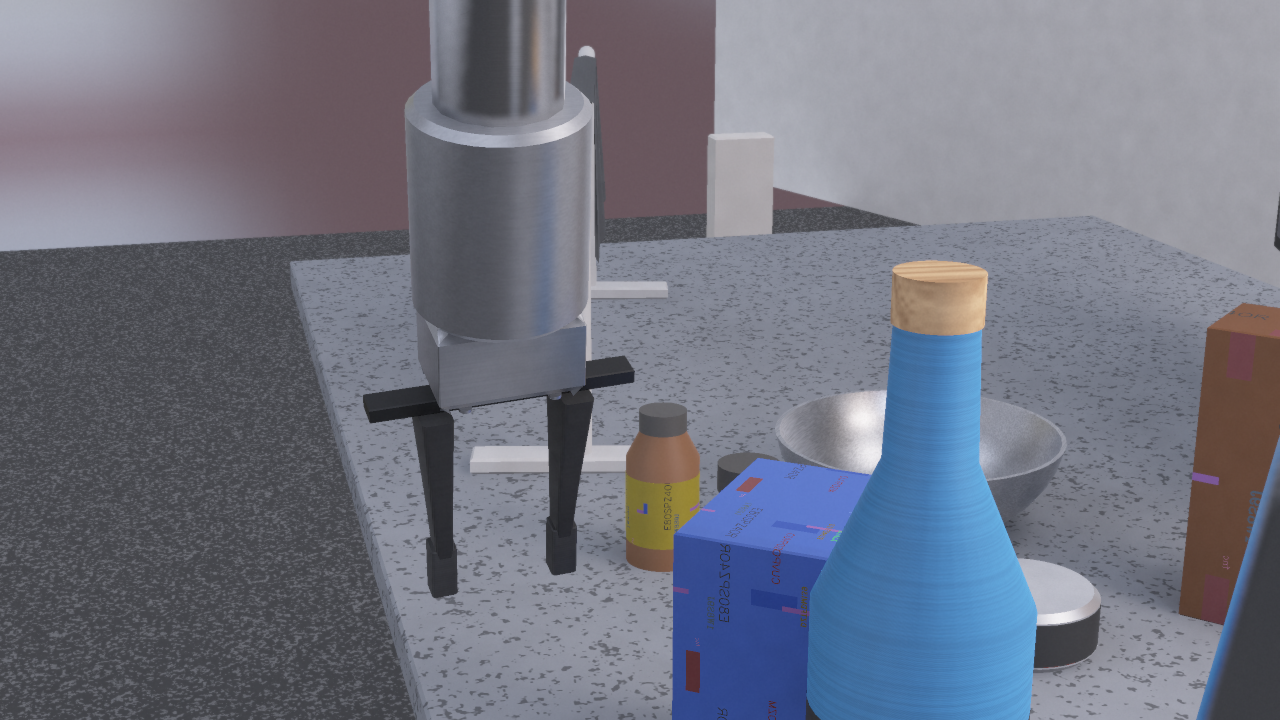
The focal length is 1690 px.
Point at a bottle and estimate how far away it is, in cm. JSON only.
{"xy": [659, 485], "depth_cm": 103.9}
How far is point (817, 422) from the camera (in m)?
1.188
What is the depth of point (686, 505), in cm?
104.8
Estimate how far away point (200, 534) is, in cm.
293.3
